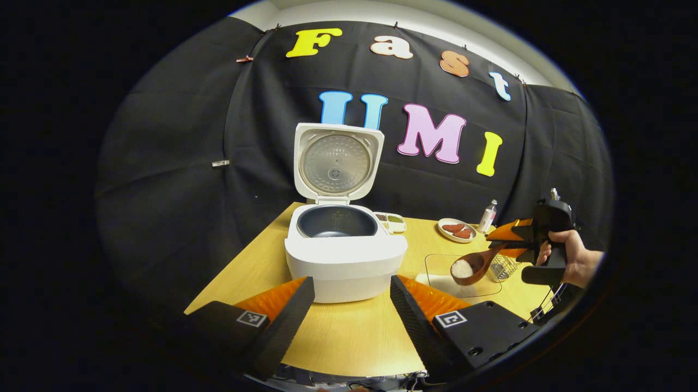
Query: Distance of point (264, 86) from the lens? Roughly is fine.
Result: 655 millimeters
Query: Which of point (420, 104) and point (353, 255) is at the greater distance from the camera?
Result: point (420, 104)
Query: From this vantage point, how far off is point (225, 182)? Roughly is fine.
Result: 768 millimeters
Query: Please tell me whether point (306, 224) or point (375, 117) is farther from the camera.
Result: point (375, 117)
Query: For the log: distance between point (420, 104) and point (264, 86)? Roughly is fine.
Result: 815 millimeters
Query: the depth at point (419, 183)? Roughly is fine.
Result: 855 millimeters
